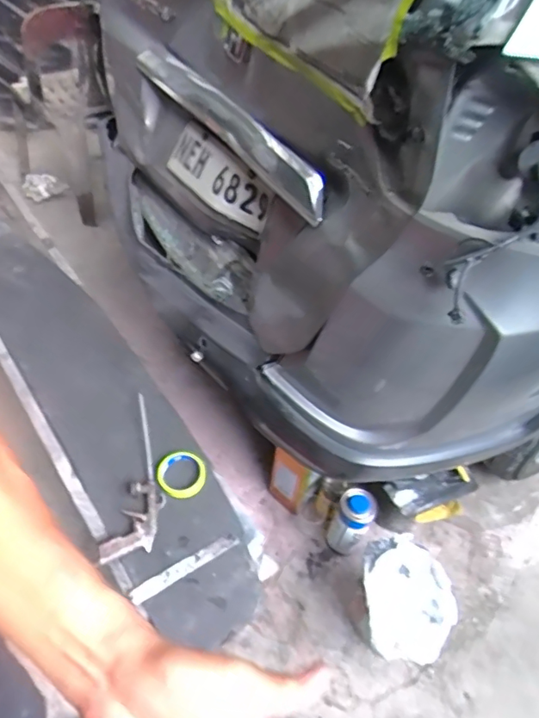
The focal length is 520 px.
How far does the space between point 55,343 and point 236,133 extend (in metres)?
0.650

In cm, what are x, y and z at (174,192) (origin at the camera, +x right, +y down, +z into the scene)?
(-24.0, -42.1, 130.5)

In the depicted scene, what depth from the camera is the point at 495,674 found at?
1.134 meters

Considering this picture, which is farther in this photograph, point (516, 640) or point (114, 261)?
point (114, 261)

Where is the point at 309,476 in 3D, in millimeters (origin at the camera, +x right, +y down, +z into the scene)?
(95, 279, 1228)

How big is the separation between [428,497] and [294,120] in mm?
847

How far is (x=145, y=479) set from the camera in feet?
3.261

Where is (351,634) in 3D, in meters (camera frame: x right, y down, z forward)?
(0.186, 0.623, 1.166)

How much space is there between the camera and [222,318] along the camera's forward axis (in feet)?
3.635

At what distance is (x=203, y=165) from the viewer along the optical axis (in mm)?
1223

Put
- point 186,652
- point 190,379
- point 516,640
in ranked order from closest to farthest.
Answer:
point 186,652 < point 516,640 < point 190,379

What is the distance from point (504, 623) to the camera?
120.3 cm

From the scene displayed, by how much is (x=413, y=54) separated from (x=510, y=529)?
1.192m

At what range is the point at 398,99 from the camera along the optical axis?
2.307 feet

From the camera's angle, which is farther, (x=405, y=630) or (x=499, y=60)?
(x=405, y=630)

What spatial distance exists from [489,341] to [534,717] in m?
0.923

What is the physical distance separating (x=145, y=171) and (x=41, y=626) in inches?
50.11

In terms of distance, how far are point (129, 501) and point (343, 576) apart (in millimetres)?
577

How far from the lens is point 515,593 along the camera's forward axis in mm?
1254

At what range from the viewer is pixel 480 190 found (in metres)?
0.721

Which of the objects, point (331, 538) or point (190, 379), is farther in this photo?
point (190, 379)

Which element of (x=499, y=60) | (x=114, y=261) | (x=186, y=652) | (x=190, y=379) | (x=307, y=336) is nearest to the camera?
(x=186, y=652)

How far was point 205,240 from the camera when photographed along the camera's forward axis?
1283 mm
